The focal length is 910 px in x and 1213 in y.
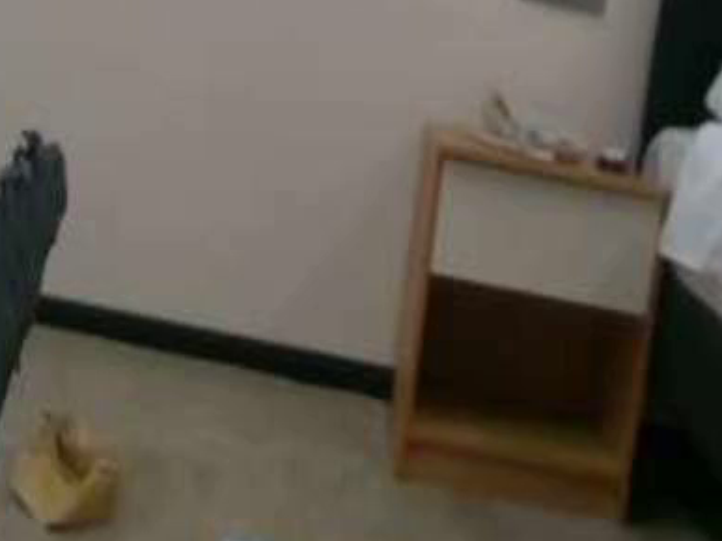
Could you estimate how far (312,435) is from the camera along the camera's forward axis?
5.360 ft

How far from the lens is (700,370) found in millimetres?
1346

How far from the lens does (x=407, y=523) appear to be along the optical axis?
143.1 centimetres

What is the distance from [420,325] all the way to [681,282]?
0.419 metres

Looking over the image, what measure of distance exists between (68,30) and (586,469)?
44.55 inches

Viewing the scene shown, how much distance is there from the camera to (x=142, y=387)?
1.659 m

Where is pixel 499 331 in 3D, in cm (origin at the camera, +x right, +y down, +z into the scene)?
(24.6, 7.8, 161.4)

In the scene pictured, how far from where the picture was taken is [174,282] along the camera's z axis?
1796mm

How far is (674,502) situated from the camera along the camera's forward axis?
5.425 ft

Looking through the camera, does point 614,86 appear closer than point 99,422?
No

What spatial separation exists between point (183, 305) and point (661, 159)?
929 mm

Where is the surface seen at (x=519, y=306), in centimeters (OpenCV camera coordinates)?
(28.1, 4.5, 160.5)

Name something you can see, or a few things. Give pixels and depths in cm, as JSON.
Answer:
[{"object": "bag", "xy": [62, 472], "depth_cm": 127.2}]

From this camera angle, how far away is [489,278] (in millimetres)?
1483

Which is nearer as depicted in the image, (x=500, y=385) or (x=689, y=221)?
(x=689, y=221)

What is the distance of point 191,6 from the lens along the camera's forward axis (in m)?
1.711

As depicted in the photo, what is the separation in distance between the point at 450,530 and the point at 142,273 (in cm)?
73.3
